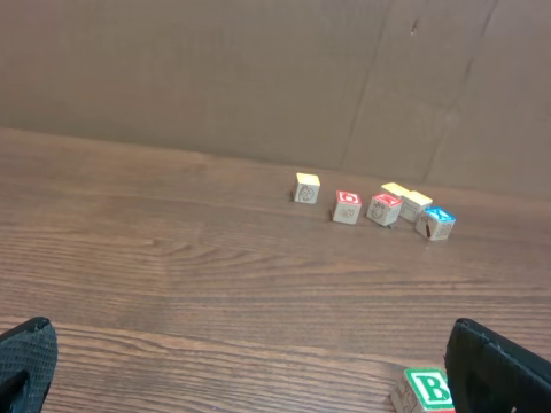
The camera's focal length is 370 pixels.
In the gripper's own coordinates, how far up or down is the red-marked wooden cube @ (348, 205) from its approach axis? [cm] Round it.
down 13 cm
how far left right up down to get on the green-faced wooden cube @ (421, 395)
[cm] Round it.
right 12 cm; down 15 cm
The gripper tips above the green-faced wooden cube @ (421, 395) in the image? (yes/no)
yes
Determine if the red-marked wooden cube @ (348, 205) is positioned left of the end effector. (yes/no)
no
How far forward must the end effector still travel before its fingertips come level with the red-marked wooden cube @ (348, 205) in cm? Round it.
35 cm
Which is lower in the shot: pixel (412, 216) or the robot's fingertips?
the robot's fingertips
